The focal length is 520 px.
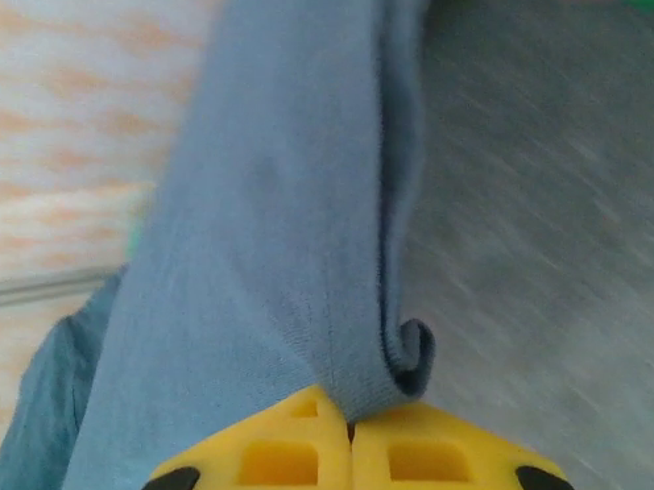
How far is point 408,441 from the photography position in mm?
72

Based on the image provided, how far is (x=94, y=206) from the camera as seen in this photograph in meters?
0.766

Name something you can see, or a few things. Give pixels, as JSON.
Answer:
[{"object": "blue cloth", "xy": [284, 207]}]

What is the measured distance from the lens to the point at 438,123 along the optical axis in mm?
402

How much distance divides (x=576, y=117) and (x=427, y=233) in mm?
159

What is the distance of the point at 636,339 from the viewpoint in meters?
0.294

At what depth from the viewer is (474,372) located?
16.07 inches

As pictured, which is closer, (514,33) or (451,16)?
(514,33)

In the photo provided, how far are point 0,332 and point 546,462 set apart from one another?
0.990 m

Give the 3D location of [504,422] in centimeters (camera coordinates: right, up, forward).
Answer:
(13.4, -13.4, 38.9)

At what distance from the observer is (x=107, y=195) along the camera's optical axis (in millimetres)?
752

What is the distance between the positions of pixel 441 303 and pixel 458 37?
0.696 ft

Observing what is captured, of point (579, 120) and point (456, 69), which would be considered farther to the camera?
point (456, 69)

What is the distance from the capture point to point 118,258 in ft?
3.125

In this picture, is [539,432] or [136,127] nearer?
[539,432]

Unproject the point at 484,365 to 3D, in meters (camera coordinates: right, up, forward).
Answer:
(0.122, -0.093, 0.398)

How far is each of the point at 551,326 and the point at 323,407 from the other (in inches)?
11.87

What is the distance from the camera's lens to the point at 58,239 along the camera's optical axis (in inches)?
32.24
